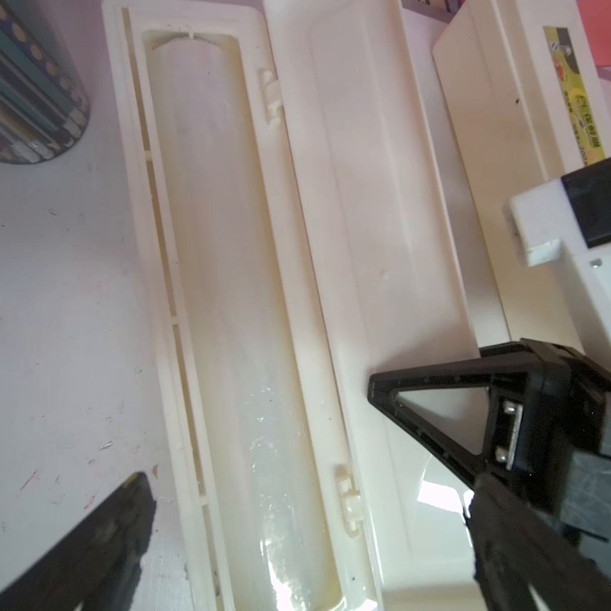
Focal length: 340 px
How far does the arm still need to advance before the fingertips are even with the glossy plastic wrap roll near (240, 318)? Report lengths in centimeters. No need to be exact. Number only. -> 11
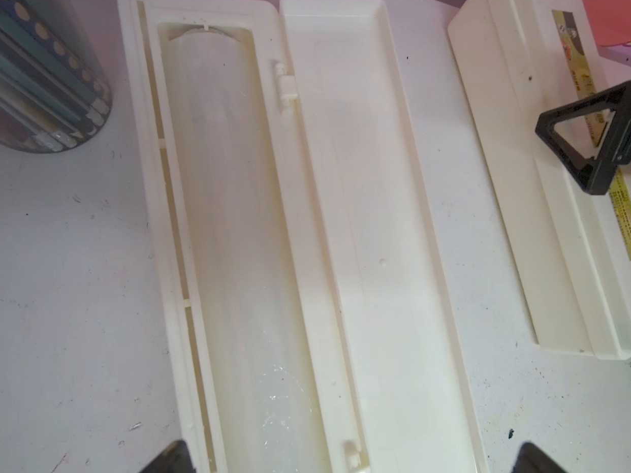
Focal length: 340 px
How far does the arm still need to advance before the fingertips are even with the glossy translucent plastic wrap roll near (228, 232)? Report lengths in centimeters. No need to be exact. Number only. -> 12
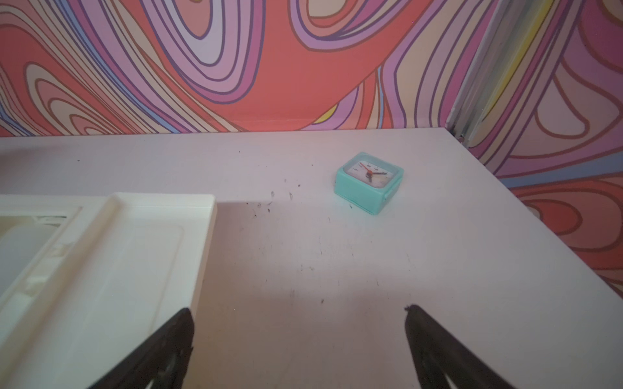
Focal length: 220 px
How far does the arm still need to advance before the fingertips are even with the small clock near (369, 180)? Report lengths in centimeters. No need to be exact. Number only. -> 17
